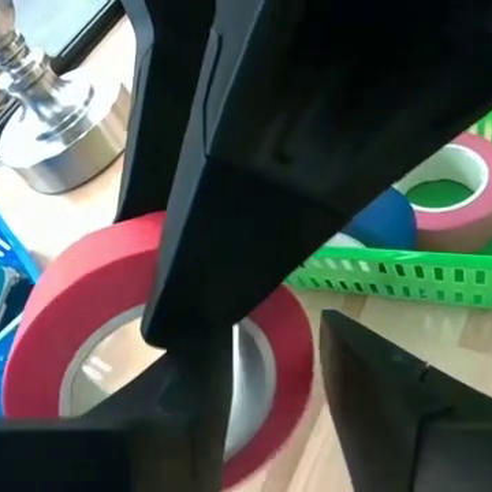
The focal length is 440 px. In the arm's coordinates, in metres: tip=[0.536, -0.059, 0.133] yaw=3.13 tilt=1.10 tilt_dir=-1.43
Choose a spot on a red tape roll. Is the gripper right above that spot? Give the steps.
Red tape roll: at (93, 284)
Going straight down, the gripper lands at: (276, 327)
Gap right in the image ≈ -0.025 m
Gap up in the image ≈ -0.011 m, after correcting for the viewing angle (in raw pixels, the point is above the landing spot)
Image right, in the arm's axes = (cos(yaw), sin(yaw)) = (cos(3.13), sin(3.13)) = (-1.000, 0.012)
Image up, in the arm's axes = (-sin(yaw), cos(yaw)) = (-0.012, -1.000)
Move = gap right · image right + gap up · image up = -0.025 · (-1.000, 0.012) + (-0.011) · (-0.012, -1.000) = (0.025, 0.011) m
New position = tip + move = (0.536, -0.059) + (0.025, 0.011) = (0.561, -0.048) m
Length of the move = √(0.025² + 0.011²) = 0.027 m
Lined up (within 0.02 m)? 0.027 ≥ 0.02, so no
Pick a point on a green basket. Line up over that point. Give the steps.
Green basket: at (476, 280)
Going straight down, the gripper lands at: (276, 327)
Gap right in the image ≈ 0.066 m
Gap up in the image ≈ 0.044 m
Image right, in the arm's axes = (cos(yaw), sin(yaw)) = (cos(3.13), sin(3.13)) = (-1.000, 0.012)
Image up, in the arm's axes = (-sin(yaw), cos(yaw)) = (-0.012, -1.000)
Move = gap right · image right + gap up · image up = 0.066 · (-1.000, 0.012) + 0.044 · (-0.012, -1.000) = (-0.067, -0.043) m
New position = tip + move = (0.536, -0.059) + (-0.067, -0.043) = (0.469, -0.102) m
Length of the move = √((-0.067)² + (-0.043)²) = 0.080 m
Lined up to begin with (within 0.02 m)? 0.080 ≥ 0.02, so no
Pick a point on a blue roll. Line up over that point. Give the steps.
Blue roll: at (379, 227)
Going straight down, the gripper lands at: (276, 327)
Gap right in the image ≈ 0.036 m
Gap up in the image ≈ 0.069 m
Image right, in the arm's axes = (cos(yaw), sin(yaw)) = (cos(3.13), sin(3.13)) = (-1.000, 0.012)
Image up, in the arm's axes = (-sin(yaw), cos(yaw)) = (-0.012, -1.000)
Move = gap right · image right + gap up · image up = 0.036 · (-1.000, 0.012) + 0.069 · (-0.012, -1.000) = (-0.037, -0.069) m
New position = tip + move = (0.536, -0.059) + (-0.037, -0.069) = (0.499, -0.128) m
Length of the move = √((-0.037)² + (-0.069)²) = 0.078 m
Lined up to begin with (within 0.02 m)? 0.078 ≥ 0.02, so no
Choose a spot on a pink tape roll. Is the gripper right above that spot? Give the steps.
Pink tape roll: at (458, 227)
Going straight down, the gripper lands at: (276, 327)
Gap right in the image ≈ 0.070 m
Gap up in the image ≈ 0.076 m
Image right, in the arm's axes = (cos(yaw), sin(yaw)) = (cos(3.13), sin(3.13)) = (-1.000, 0.012)
Image up, in the arm's axes = (-sin(yaw), cos(yaw)) = (-0.012, -1.000)
Move = gap right · image right + gap up · image up = 0.070 · (-1.000, 0.012) + 0.076 · (-0.012, -1.000) = (-0.071, -0.075) m
New position = tip + move = (0.536, -0.059) + (-0.071, -0.075) = (0.465, -0.134) m
Length of the move = √((-0.071)² + (-0.075)²) = 0.103 m
Lined up (within 0.02 m)? 0.103 ≥ 0.02, so no
